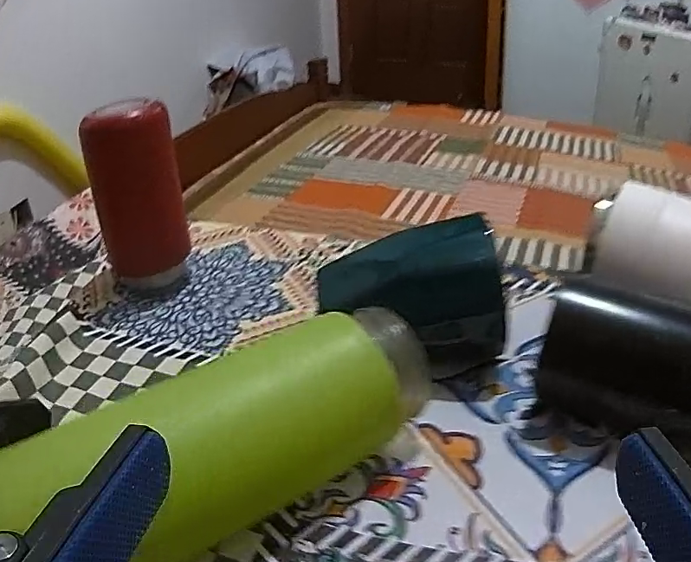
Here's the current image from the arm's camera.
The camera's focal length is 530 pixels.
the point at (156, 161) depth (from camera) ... 31.1 cm
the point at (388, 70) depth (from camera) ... 276.1 cm
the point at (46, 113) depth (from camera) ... 124.3 cm
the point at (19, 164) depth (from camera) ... 119.4 cm
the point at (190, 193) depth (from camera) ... 94.2 cm
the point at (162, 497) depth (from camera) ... 10.8 cm
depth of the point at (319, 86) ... 144.2 cm
